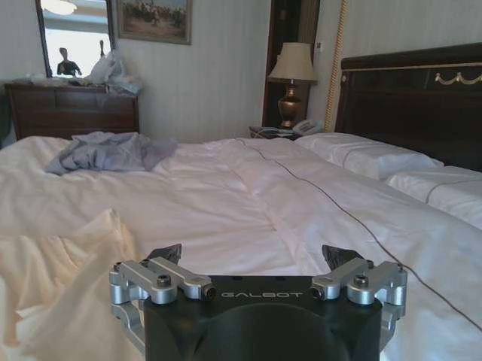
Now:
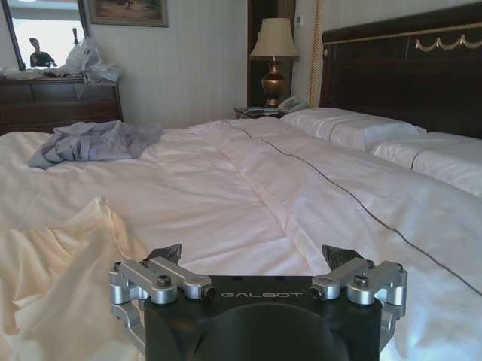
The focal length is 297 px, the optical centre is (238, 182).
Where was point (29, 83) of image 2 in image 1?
[54, 90]
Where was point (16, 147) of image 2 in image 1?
[35, 151]
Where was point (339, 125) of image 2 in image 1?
[354, 152]
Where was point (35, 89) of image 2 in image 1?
[59, 96]
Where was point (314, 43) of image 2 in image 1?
[333, 69]
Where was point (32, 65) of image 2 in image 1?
[59, 73]
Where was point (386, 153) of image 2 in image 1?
[401, 184]
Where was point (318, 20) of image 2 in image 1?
[338, 47]
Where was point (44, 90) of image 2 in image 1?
[68, 98]
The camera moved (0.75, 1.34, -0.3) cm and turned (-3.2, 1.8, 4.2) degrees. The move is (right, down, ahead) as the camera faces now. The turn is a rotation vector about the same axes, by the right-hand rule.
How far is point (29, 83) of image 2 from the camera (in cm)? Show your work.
Match in image 1: (54, 90)
Lens distortion: small
Without the rotation = (54, 90) rotated by (3.2, -1.8, -4.2) degrees = (30, 84)
Parallax in x = 30 - 29 = 1 px, too small to triangulate
Estimated depth ≈ 270.8 cm
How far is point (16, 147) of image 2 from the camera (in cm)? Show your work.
Match in image 1: (35, 151)
Lens distortion: small
Without the rotation = (35, 151) rotated by (3.2, -1.8, -4.2) degrees = (17, 149)
Parallax in y = 149 - 147 = 2 px, too small to triangulate
Estimated depth ≈ 136.8 cm
